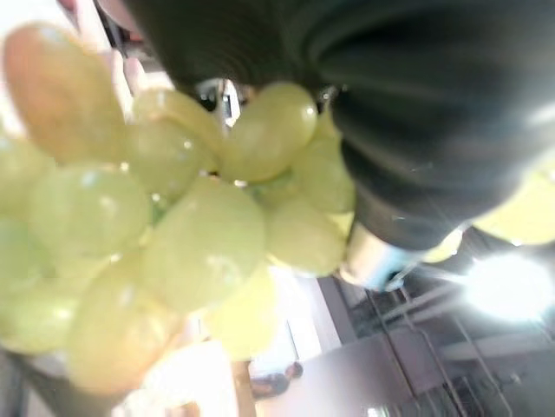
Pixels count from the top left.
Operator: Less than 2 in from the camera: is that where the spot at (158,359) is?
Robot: Nope
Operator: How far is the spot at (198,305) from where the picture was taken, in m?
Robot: ~0.07 m
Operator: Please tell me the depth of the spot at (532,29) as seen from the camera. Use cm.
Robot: ~3 cm
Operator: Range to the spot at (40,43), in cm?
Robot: ~6 cm
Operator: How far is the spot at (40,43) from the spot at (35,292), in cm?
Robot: ~6 cm
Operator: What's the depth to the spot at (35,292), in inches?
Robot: ~3 in
